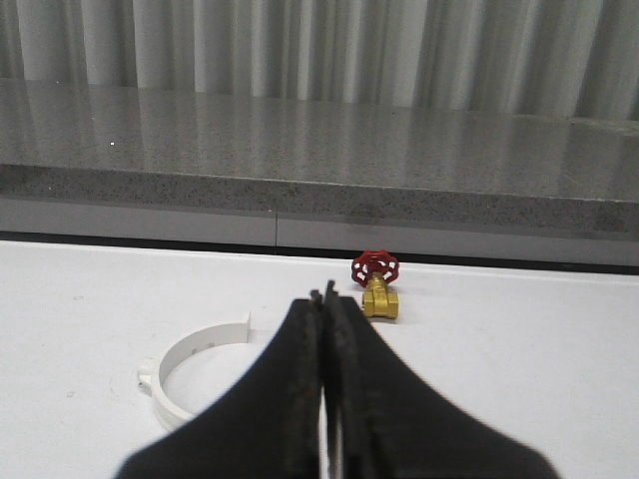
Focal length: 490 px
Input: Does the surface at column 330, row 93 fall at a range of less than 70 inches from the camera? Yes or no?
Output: Yes.
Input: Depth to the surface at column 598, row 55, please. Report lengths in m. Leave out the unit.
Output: 1.085
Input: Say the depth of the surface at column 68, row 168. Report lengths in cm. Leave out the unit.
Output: 55.8
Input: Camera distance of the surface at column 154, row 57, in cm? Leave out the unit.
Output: 110.8
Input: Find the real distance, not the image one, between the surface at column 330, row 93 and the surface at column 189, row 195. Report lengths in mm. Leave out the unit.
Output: 650
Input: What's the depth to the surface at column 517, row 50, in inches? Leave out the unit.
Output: 42.4
